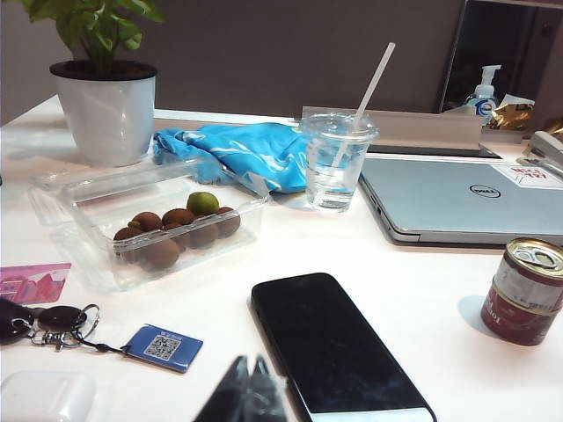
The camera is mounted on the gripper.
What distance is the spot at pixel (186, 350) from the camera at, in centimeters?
29.3 cm
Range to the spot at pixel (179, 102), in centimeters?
78.0 cm
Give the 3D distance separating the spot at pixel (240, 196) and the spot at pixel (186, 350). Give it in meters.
0.264 m
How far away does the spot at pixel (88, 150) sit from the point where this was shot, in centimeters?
55.1 cm
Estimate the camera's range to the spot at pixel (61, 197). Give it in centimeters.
40.6 cm
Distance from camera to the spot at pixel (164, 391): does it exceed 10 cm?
yes
